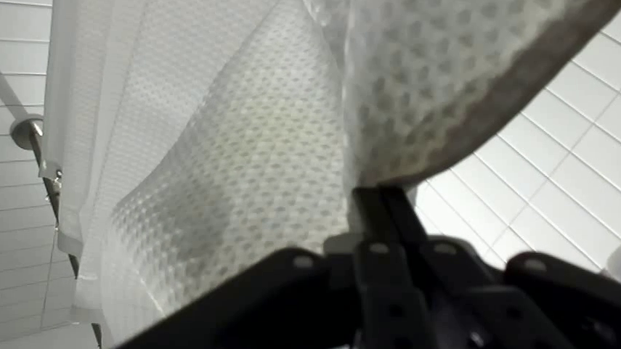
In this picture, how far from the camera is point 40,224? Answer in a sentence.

Relative to the camera, point 40,224 sits at a depth of 124 cm.

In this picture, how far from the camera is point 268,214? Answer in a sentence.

Relative to the camera, point 268,214 sits at a depth of 19 cm.

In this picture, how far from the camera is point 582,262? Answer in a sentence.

Relative to the camera, point 582,262 sits at a depth of 111 cm.

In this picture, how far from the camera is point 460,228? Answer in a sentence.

Relative to the camera, point 460,228 sits at a depth of 133 cm.

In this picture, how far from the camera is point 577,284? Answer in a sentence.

Relative to the camera, point 577,284 sits at a depth of 11 cm.

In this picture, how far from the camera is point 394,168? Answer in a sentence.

Relative to the camera, point 394,168 sits at a depth of 16 cm.

